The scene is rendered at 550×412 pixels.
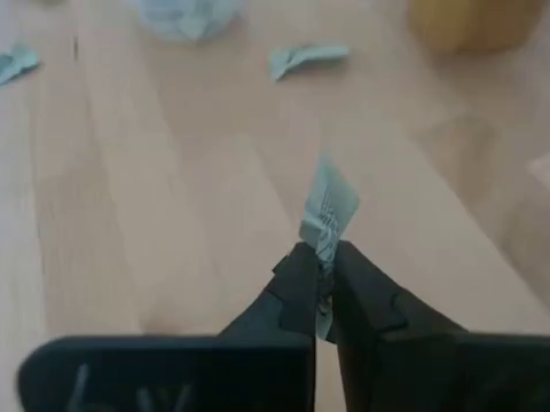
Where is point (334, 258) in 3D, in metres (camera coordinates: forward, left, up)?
(0.093, -0.015, -0.013)

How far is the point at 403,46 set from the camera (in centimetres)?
27.8

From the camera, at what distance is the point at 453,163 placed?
224mm

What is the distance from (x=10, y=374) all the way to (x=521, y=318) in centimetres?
25.6

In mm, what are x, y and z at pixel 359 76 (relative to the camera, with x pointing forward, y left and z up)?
(268, -61, 94)

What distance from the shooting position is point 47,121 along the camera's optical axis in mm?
278

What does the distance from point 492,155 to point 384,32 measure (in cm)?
13.1

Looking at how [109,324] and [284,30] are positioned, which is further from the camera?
[284,30]

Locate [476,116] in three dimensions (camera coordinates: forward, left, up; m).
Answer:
(0.239, -0.132, 0.059)

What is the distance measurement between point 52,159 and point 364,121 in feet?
0.706

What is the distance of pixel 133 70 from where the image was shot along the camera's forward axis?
0.297 meters

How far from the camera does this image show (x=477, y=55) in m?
0.262

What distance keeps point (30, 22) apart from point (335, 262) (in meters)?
0.395

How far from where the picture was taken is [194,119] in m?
0.264

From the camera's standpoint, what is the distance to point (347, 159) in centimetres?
23.3

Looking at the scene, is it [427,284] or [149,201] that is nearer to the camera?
[427,284]

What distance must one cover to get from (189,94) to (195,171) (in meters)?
0.070

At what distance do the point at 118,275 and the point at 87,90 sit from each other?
161 millimetres

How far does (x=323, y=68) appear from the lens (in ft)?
0.904

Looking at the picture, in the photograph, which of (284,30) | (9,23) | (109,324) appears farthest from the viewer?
(9,23)

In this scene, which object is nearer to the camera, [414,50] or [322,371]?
[322,371]

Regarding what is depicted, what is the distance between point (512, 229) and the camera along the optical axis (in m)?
0.199

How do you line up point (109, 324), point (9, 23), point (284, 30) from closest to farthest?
point (109, 324) < point (284, 30) < point (9, 23)
